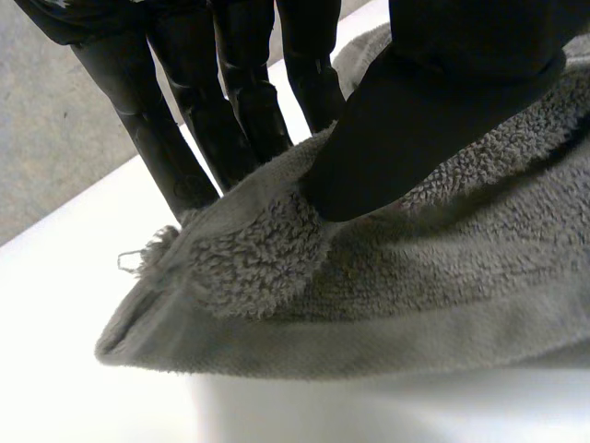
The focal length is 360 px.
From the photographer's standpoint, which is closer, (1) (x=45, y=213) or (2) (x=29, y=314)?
(2) (x=29, y=314)

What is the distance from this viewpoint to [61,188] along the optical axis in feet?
1.757

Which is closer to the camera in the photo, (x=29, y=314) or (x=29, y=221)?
(x=29, y=314)

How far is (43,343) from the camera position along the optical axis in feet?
0.966

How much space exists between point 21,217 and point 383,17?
686 millimetres

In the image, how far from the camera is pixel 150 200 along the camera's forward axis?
0.445m

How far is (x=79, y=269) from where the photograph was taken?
375mm

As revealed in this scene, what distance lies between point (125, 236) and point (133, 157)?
0.759 ft

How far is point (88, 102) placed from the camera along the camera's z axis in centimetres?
52.7

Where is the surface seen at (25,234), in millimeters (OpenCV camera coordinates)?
(-382, 15, 506)

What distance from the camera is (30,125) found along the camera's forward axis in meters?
0.495

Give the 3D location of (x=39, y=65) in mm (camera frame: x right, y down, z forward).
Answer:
(-346, -214, 484)

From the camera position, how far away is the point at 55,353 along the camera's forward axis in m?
0.281

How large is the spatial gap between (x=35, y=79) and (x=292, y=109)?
0.351 metres

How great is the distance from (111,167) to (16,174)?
0.398 feet

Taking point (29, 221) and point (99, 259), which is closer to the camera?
point (99, 259)

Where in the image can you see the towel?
[387, 276]

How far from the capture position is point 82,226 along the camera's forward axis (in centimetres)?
45.8
